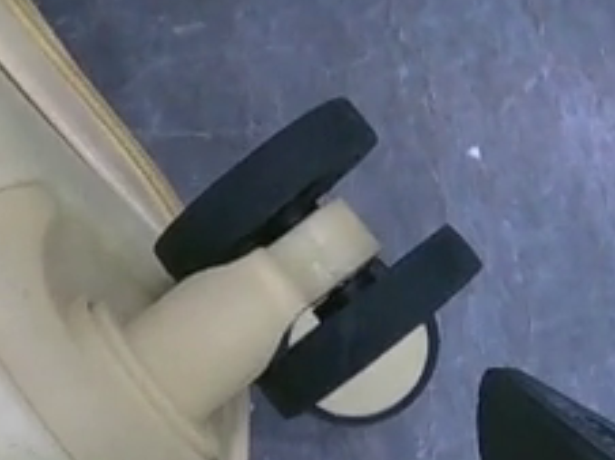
Measured across, the small wheel @ x=281, y=181 comes to 1.8 cm.
The real-world length of the small wheel @ x=281, y=181 comes to approximately 5.2 cm.
